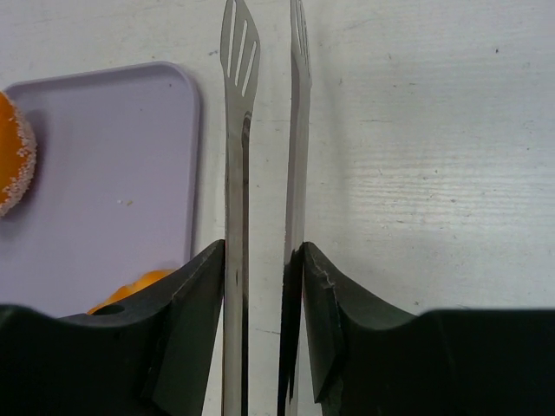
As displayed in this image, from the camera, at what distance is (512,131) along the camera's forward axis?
0.171 m

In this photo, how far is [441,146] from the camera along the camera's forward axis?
18.3 cm

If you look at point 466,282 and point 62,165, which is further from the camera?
point 62,165

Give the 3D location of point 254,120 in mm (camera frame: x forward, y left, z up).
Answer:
(224, 15, 61)

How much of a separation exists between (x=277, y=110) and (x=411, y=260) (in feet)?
0.402

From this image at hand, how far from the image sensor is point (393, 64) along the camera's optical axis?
195 mm

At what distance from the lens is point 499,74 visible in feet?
0.573

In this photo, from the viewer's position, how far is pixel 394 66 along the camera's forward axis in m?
0.194

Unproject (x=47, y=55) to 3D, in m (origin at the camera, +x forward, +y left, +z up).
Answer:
(0.301, 0.207, 0.142)

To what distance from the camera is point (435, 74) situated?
0.186 m

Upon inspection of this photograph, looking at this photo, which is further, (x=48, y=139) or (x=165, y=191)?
(x=48, y=139)

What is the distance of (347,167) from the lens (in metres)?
0.201

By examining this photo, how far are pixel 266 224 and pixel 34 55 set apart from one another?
10.96 inches

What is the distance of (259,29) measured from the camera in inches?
8.92

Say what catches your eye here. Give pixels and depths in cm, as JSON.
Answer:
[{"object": "roll", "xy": [10, 165], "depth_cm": 26.4}]

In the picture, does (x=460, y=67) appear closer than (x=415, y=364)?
No

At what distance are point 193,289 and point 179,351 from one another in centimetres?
1.8

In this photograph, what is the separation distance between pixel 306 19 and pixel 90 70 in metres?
0.187
